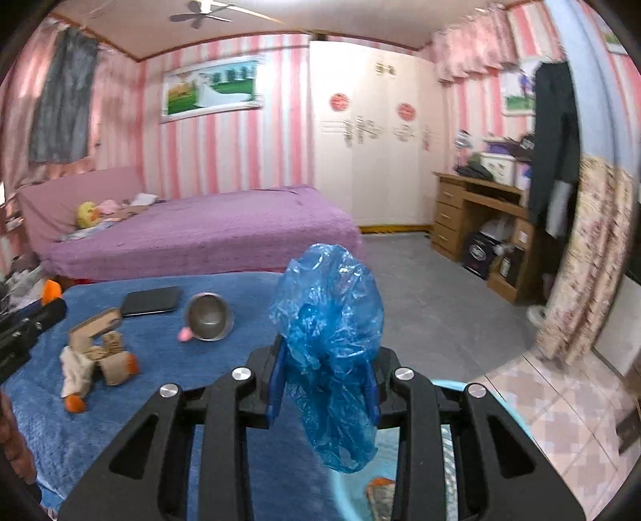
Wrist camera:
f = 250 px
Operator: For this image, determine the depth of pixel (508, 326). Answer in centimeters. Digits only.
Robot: 105.4
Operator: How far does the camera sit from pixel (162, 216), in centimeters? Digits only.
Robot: 153.1
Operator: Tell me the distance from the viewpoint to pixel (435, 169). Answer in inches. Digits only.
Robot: 96.4
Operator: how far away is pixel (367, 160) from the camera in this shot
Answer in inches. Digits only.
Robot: 91.0
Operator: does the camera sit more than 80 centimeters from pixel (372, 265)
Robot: Yes.
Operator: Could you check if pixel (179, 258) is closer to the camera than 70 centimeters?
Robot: No.
